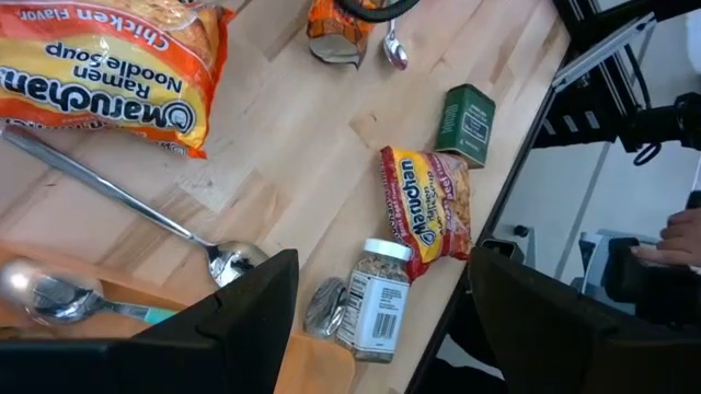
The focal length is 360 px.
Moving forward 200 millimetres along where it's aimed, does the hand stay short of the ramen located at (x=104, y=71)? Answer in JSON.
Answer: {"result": false}
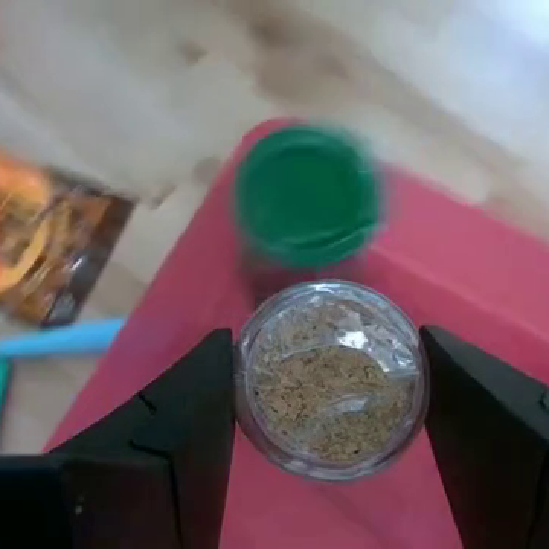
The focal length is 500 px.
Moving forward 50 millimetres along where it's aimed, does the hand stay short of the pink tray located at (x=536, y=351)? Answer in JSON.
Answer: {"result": true}
